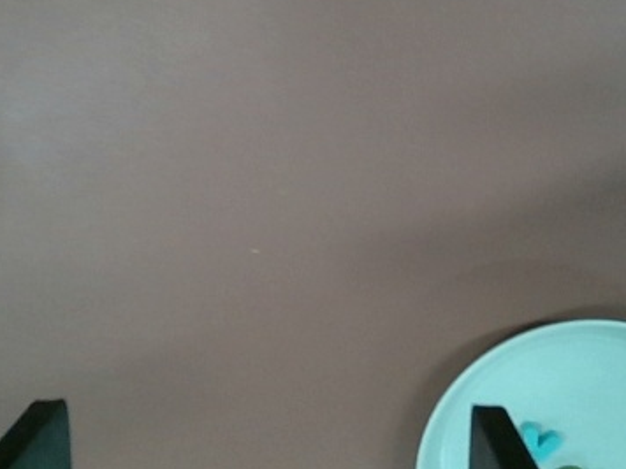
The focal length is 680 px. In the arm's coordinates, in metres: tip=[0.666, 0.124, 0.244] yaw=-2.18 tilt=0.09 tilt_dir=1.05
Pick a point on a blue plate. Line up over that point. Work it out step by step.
Blue plate: pixel (591, 382)
Going straight down, the gripper lands at: (334, 223)
Offset right in the image ~ 0.152 m
Offset up in the image ~ -0.096 m
Image right, in the arm's axes = (cos(yaw), sin(yaw)) = (cos(-2.18), sin(-2.18)) = (-0.572, -0.820)
Image up, in the arm's axes = (-sin(yaw), cos(yaw)) = (0.820, -0.572)
Move = offset right * image right + offset up * image up = 0.152 * (-0.572, -0.820) + (-0.096) * (0.820, -0.572) = (-0.166, -0.070) m
New position = tip + move = (0.666, 0.124) + (-0.166, -0.070) = (0.500, 0.054) m
Distance to move = sqrt((-0.166)**2 + (-0.070)**2) = 0.180 m
Lined up to begin with (within 0.02 m)? 0.180 >= 0.02, so no
